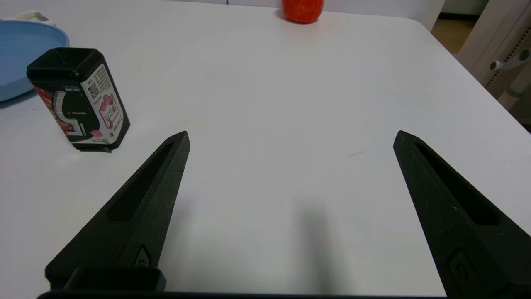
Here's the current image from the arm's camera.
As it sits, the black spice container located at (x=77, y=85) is 8 centimeters tall.
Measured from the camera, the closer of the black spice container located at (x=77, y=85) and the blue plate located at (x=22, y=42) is the black spice container.
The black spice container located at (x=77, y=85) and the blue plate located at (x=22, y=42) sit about 28 centimeters from each other.
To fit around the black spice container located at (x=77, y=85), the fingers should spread 5 centimeters.
